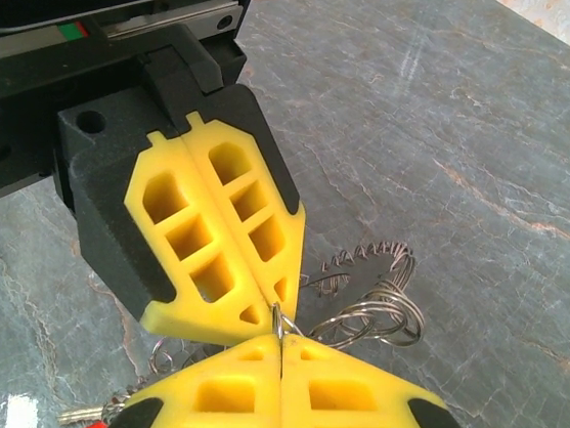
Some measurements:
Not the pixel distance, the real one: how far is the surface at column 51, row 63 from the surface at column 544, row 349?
29 centimeters
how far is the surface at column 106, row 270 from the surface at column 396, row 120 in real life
34 centimeters
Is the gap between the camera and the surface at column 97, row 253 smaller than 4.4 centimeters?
no
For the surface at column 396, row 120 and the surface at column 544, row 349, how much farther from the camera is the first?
14 centimeters
